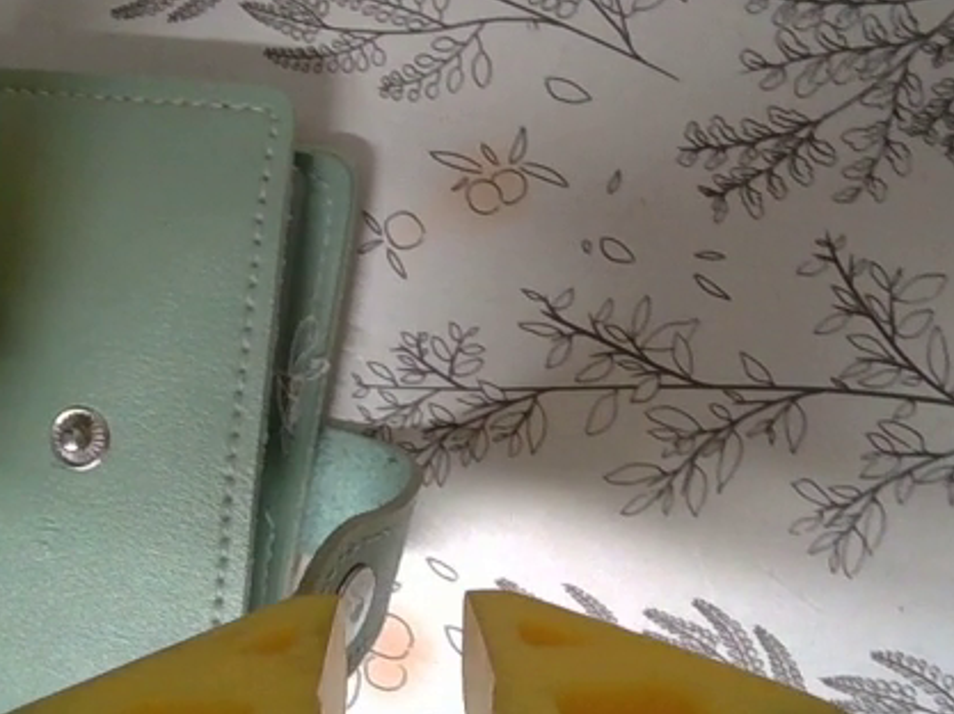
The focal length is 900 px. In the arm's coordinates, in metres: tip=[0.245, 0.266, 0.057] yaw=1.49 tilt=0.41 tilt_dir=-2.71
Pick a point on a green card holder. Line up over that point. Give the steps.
Green card holder: pixel (149, 248)
Going straight down, the gripper lands at: (460, 501)
Error right in the picture ≈ -0.040 m
Error up in the picture ≈ 0.040 m
Picture right, in the arm's axes = (cos(yaw), sin(yaw)) = (cos(1.49), sin(1.49)) = (0.081, 0.997)
Picture up, in the arm's axes = (-sin(yaw), cos(yaw)) = (-0.997, 0.081)
Move = error right × picture right + error up × picture up = -0.040 × (0.081, 0.997) + 0.040 × (-0.997, 0.081) = (-0.043, -0.037) m
New position = tip + move = (0.245, 0.266) + (-0.043, -0.037) = (0.202, 0.229) m
Length of the move = √((-0.043)² + (-0.037)²) = 0.057 m
Lined up to begin with (within 0.02 m)? 0.057 ≥ 0.02, so no
